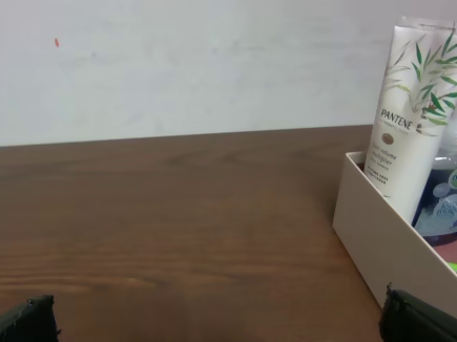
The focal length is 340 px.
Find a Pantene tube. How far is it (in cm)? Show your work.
Location: (417, 105)
Endpoints: (378, 190), (443, 21)
Span in pixels = √((443 - 378)² + (190 - 21)²) = 181 px
True span ≈ 13.0 cm
Distance from the camera = focal length × true span / span in pixels = 340 × 13.0 / 181 = 24.4 cm
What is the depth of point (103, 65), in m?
0.539
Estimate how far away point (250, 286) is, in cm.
31.5
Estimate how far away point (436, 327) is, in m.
0.068
